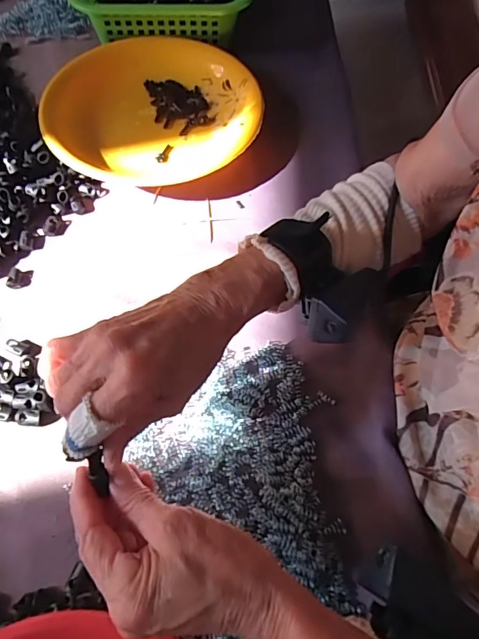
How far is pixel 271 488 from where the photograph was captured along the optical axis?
1.143ft

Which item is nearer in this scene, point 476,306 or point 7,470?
point 476,306

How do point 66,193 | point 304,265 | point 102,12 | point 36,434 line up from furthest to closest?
point 102,12 → point 66,193 → point 36,434 → point 304,265

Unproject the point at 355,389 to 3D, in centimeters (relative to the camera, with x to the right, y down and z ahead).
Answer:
(9.5, 5.8, 38.3)

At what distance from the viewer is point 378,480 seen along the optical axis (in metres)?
0.348

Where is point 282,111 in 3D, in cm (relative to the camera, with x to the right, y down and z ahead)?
(5.1, -25.2, 53.5)

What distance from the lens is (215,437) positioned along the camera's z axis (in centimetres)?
36.3

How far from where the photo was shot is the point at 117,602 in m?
0.211

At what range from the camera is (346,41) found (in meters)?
1.452

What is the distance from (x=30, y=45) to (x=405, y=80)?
122.4cm

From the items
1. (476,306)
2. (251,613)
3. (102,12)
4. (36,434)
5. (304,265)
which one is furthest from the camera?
(102,12)

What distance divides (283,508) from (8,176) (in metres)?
0.409

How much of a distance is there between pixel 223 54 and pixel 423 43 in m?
1.231

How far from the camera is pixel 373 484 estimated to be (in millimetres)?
348

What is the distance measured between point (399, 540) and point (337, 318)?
0.172 meters

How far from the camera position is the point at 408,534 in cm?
33.4

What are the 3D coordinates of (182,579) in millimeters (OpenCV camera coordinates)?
(-29, 126, 217)

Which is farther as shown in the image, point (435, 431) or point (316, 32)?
point (316, 32)

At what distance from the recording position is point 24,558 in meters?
0.322

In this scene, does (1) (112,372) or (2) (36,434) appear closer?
(1) (112,372)

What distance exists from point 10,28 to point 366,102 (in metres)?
1.134

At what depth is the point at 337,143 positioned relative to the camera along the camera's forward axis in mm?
509
